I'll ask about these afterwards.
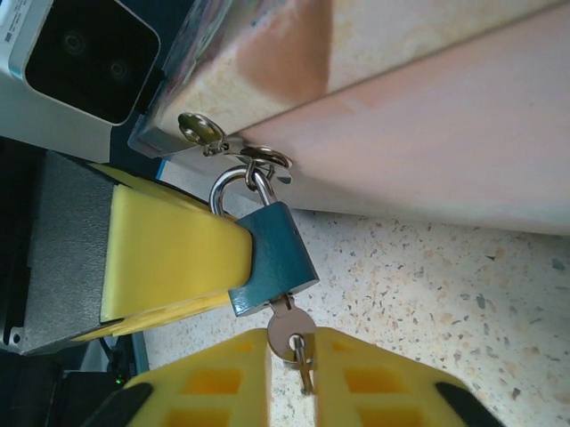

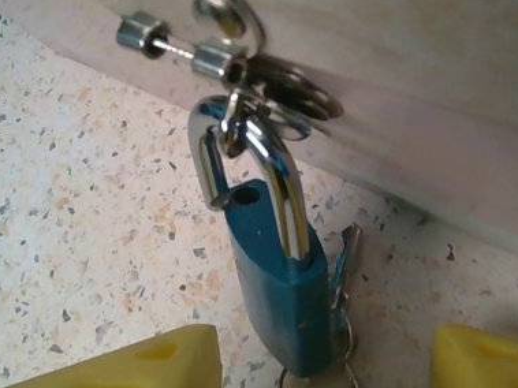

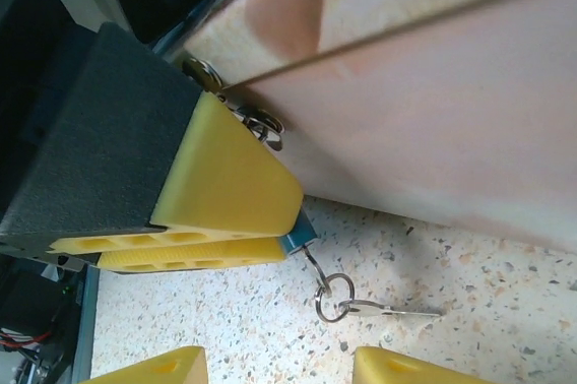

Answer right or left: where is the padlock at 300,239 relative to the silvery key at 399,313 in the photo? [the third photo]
left
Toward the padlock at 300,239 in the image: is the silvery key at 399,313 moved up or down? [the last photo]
up
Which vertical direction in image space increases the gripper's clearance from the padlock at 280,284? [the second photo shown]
down
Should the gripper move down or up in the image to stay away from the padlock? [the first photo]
down
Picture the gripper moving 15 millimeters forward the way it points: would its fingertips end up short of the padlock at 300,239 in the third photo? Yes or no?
yes
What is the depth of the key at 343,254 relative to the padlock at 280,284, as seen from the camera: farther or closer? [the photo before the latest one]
farther
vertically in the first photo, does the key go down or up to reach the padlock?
up
